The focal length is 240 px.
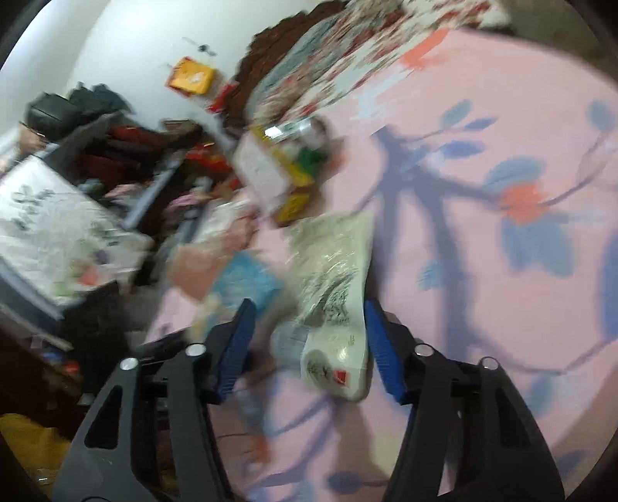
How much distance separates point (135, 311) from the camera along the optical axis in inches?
35.36

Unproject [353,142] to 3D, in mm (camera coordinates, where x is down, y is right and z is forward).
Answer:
(-128, 54, 265)

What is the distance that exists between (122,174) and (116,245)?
2.690 ft

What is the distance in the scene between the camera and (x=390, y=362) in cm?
7.9

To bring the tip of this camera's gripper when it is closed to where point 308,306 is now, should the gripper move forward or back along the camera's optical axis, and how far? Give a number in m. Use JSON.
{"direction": "forward", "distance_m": 0.021}

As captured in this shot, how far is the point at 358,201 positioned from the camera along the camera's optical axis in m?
0.198

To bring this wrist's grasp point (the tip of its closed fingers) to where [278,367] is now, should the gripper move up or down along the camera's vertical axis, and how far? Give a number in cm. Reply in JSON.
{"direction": "down", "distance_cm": 5.8}

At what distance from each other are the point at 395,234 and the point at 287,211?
129mm

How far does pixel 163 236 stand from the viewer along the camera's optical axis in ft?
4.839

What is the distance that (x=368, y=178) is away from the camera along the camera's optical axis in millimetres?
203

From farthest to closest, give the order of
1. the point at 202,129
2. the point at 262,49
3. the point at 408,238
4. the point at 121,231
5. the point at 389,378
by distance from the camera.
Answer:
the point at 202,129
the point at 262,49
the point at 121,231
the point at 408,238
the point at 389,378

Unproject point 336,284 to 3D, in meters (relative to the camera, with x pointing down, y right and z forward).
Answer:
(0.022, 0.017, 0.144)

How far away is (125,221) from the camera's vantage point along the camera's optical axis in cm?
117.5

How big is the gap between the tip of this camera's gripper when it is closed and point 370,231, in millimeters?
67

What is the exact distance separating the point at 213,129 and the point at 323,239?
2.519 m

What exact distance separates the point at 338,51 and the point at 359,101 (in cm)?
114.1

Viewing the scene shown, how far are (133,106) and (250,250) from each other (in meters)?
2.770

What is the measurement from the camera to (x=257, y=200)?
267 mm

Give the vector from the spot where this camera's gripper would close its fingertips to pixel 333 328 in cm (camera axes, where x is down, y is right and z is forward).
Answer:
(1.2, 1.4, 0.7)

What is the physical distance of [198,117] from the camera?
2.009 m

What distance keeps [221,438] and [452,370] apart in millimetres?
236

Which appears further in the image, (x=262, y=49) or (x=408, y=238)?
(x=262, y=49)

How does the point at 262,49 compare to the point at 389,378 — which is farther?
the point at 262,49

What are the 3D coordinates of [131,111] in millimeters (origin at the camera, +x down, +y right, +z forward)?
(-1489, -1937, 1738)

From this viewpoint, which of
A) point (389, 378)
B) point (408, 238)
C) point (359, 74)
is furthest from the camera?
point (359, 74)

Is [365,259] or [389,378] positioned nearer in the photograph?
[389,378]

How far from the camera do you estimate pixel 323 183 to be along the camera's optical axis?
0.265 metres
